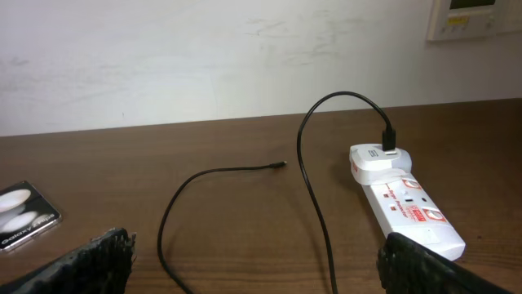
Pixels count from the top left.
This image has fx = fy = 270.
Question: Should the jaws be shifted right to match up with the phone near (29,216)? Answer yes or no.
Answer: no

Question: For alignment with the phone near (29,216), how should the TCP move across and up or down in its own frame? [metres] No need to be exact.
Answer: It's 0.33 m left and 0.18 m down.

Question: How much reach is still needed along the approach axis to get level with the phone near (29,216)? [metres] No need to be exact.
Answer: 0.23 m or so.

